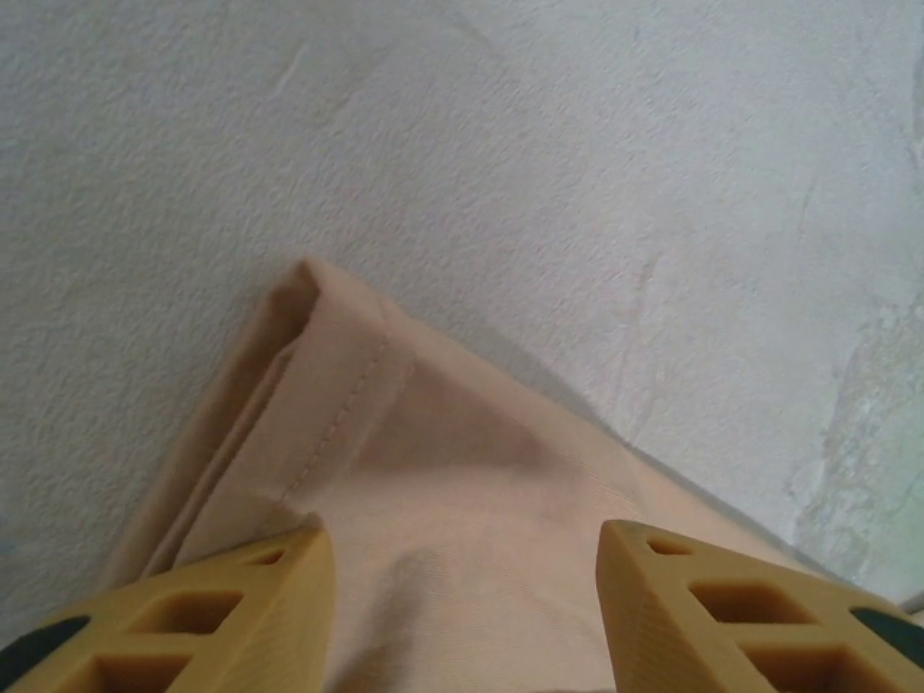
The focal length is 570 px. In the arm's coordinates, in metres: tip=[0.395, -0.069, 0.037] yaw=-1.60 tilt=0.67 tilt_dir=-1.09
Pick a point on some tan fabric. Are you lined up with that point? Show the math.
Tan fabric: pixel (464, 494)
Spot straight below the gripper: (403, 505)
Gap right in the image ≈ 0.014 m
Gap up in the image ≈ -0.002 m
Image right, in the arm's axes = (cos(yaw), sin(yaw)) = (cos(-1.60), sin(-1.60)) = (-0.029, -1.000)
Image up, in the arm's axes = (-sin(yaw), cos(yaw)) = (1.000, -0.029)
Move = gap right × image right + gap up × image up = 0.014 × (-0.029, -1.000) + (-0.002) × (1.000, -0.029) = (-0.002, -0.014) m
New position = tip + move = (0.395, -0.069) + (-0.002, -0.014) = (0.393, -0.083) m
Distance to move = √((-0.002)² + (-0.014)²) = 0.014 m
Lined up (within 0.02 m)? 0.014 < 0.02, so yes
